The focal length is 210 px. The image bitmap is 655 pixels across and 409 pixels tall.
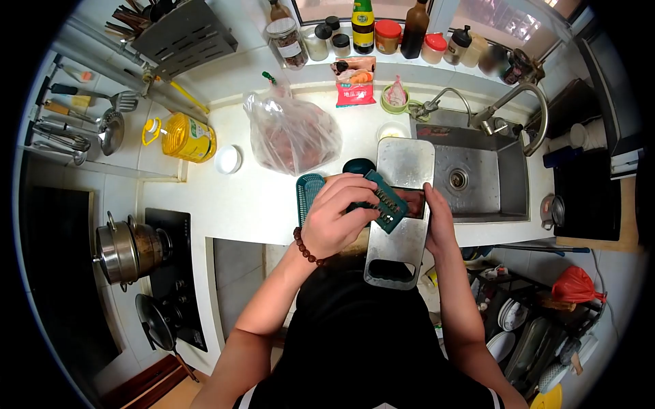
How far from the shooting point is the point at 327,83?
68.0 cm

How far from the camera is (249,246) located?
1016mm

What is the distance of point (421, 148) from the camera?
13.67 inches

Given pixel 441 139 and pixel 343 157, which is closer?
pixel 343 157

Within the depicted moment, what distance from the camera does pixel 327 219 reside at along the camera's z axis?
25.6cm

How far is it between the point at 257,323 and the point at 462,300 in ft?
1.223

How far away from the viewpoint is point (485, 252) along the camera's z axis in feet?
3.789

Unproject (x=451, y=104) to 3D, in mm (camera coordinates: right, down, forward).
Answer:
(467, -373, 664)

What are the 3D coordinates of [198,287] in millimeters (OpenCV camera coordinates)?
(-637, 419, 785)

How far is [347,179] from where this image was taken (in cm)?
27.0

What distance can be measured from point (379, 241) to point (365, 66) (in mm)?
528

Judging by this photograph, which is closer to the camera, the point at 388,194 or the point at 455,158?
the point at 388,194

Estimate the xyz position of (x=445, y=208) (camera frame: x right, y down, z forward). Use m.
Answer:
(0.197, 0.014, 0.330)

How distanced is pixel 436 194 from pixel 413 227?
0.074 meters

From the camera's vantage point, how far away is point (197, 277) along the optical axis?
0.785 meters

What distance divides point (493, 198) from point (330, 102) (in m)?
0.892

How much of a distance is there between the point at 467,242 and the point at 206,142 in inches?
42.88

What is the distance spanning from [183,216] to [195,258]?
19.8cm

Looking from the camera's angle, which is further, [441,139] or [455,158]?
[441,139]

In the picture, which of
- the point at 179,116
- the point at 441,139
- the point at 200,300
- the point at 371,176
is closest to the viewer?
the point at 371,176

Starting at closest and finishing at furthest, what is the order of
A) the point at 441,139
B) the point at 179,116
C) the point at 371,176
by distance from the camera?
the point at 371,176 < the point at 179,116 < the point at 441,139

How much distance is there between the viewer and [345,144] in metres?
0.718

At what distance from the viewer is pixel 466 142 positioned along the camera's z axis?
0.953 metres
